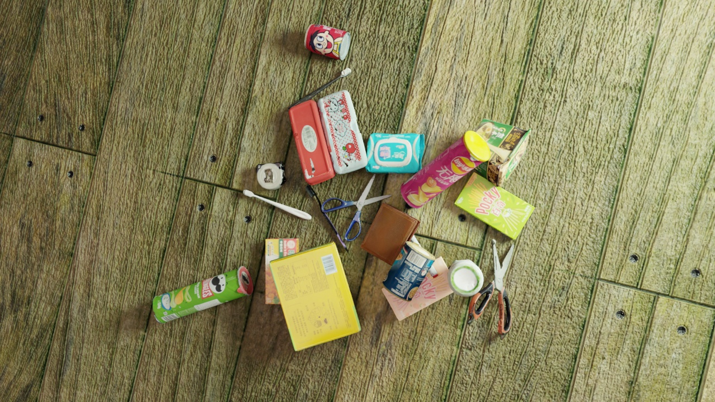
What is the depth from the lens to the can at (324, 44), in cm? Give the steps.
Opposite edges: (305, 35), (349, 47)
Physical size across the view ≈ 10.8 cm
Size in the image = √((349 − 305)² + (47 − 35)²) = 46 px
Focal length ≈ 510 px
Distance = focal length × physical size ÷ size in the image = 510 × 10.8 ÷ 46 = 119.7 cm
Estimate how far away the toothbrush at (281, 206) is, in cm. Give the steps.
Opposite edges: (242, 191), (311, 218)
Physical size across the view ≈ 17.8 cm
Size in the image = √((311 − 242)² + (218 − 191)²) = 74 px
Distance = focal length × physical size ÷ size in the image = 510 × 17.8 ÷ 74 = 122.7 cm
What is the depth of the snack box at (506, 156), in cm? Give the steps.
Opposite edges: (499, 122), (499, 186)
Physical size across the view ≈ 13.8 cm
Size in the image = 186 − 122 = 64 px
Distance = focal length × physical size ÷ size in the image = 510 × 13.8 ÷ 64 = 110.0 cm
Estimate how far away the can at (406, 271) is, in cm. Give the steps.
Opposite edges: (422, 247), (393, 294)
Physical size across the view ≈ 12.0 cm
Size in the image = √((422 − 393)² + (294 − 247)²) = 55 px
Distance = focal length × physical size ÷ size in the image = 510 × 12.0 ÷ 55 = 111.3 cm
